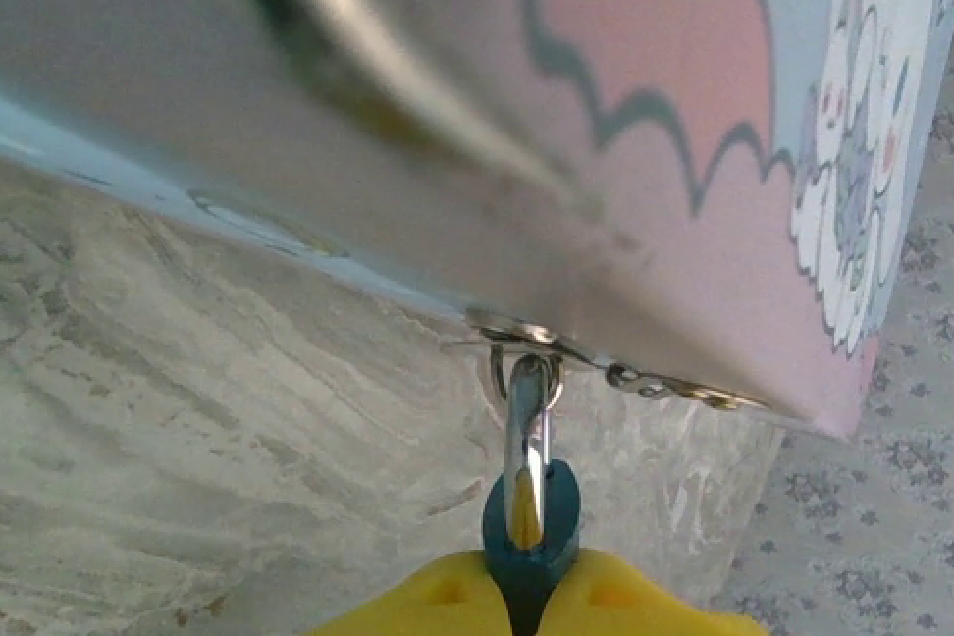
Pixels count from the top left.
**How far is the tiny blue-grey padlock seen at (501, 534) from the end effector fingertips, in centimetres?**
1.6 centimetres

